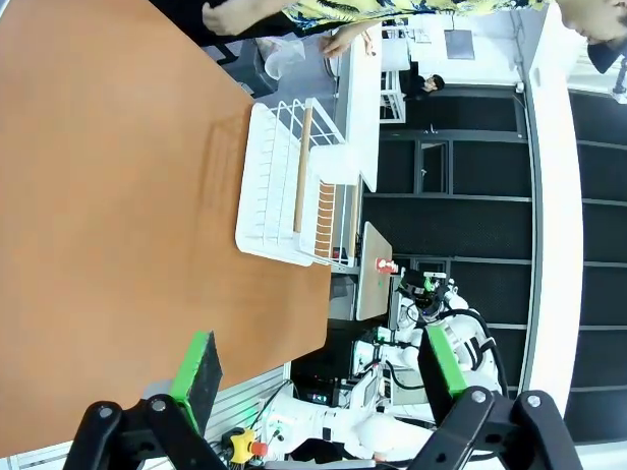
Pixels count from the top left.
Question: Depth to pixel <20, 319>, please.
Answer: 28 cm

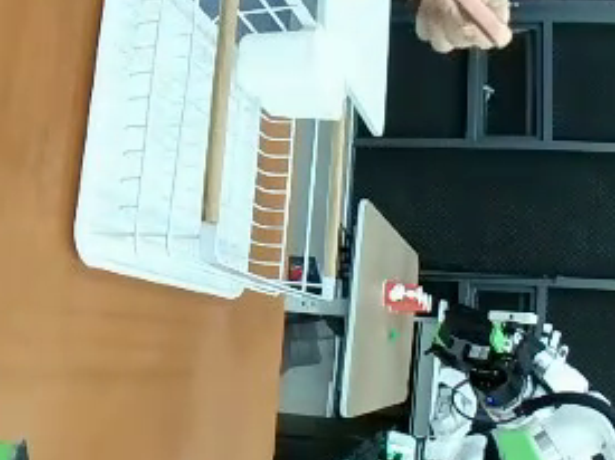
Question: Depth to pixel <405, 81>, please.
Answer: 570 cm

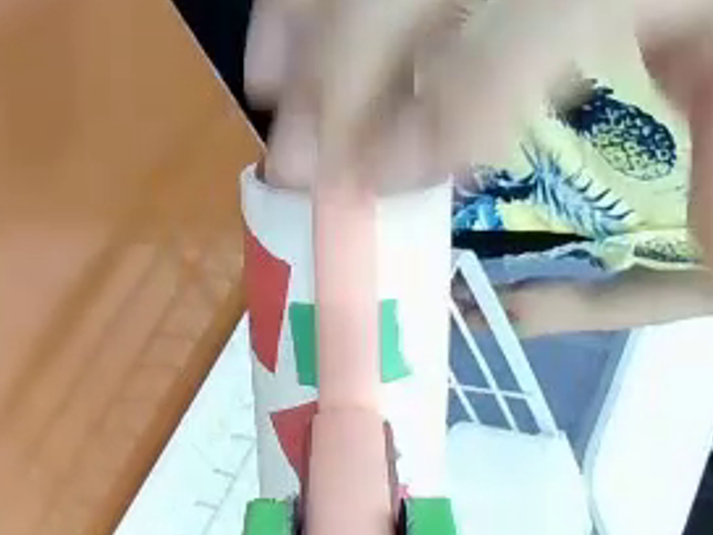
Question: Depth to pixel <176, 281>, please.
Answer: 57 cm

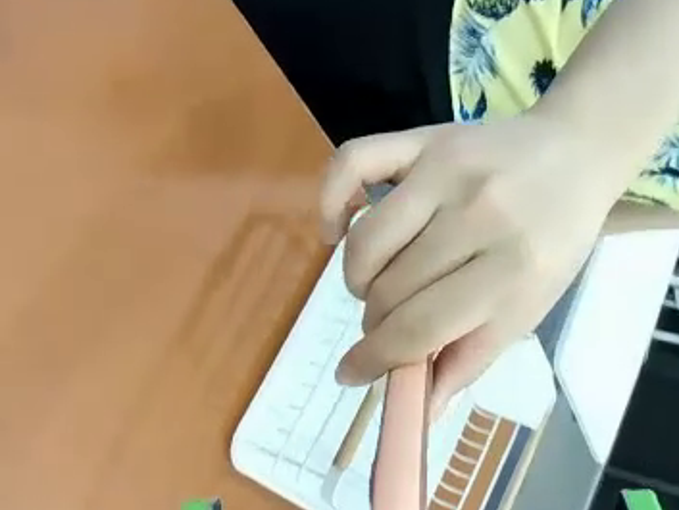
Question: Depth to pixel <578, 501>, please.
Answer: 398 cm

